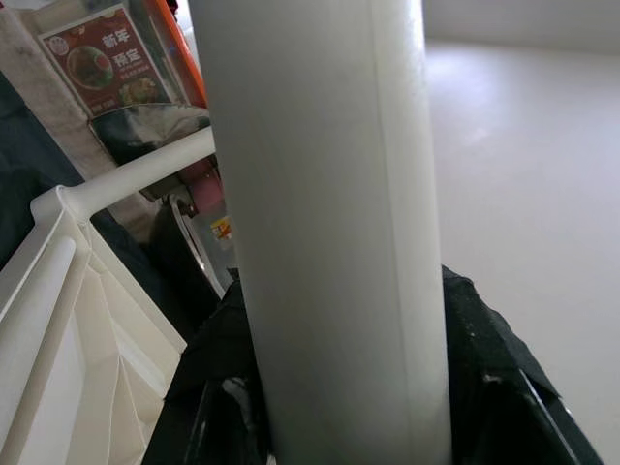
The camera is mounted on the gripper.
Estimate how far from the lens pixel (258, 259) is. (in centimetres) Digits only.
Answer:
5.8
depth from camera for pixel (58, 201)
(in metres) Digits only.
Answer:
0.455
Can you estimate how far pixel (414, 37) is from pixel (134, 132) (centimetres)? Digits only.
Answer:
99.3
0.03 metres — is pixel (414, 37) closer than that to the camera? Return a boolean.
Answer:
false
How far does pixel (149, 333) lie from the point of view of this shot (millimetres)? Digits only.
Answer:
510
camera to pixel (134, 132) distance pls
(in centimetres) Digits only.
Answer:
92.2
